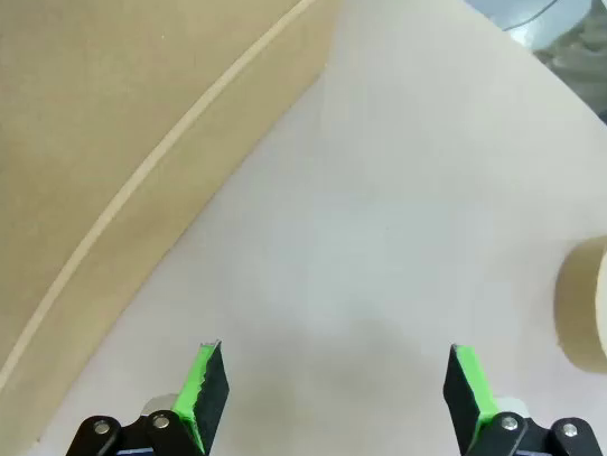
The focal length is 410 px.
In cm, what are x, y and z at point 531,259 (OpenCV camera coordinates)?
(16.9, 2.3, 26.9)

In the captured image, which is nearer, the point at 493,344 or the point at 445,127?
the point at 493,344

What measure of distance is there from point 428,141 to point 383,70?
0.213ft

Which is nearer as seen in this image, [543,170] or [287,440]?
[287,440]

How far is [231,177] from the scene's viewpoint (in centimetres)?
26.2

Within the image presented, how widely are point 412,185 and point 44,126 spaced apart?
0.231 m

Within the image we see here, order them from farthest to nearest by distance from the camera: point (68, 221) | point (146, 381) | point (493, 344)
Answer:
point (493, 344)
point (146, 381)
point (68, 221)

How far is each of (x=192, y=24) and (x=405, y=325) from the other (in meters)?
0.214

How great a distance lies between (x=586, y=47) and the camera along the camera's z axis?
26.42 inches

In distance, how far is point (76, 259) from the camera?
0.475 feet

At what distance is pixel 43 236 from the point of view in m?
0.117

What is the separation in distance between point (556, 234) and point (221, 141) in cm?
25.5

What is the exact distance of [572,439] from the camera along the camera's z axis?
75mm

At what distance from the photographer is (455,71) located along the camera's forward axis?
0.294m

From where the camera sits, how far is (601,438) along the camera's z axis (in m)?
0.247

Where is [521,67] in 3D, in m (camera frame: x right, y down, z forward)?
(0.190, -0.142, 0.302)

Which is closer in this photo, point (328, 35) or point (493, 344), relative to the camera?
point (328, 35)

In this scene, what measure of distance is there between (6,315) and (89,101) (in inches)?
3.32

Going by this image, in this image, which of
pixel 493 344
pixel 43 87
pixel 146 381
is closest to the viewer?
pixel 43 87

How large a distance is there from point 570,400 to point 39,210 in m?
0.355

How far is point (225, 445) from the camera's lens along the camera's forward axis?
229mm

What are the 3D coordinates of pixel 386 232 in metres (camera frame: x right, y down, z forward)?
(0.055, 0.003, 0.263)

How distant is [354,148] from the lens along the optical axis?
273 mm
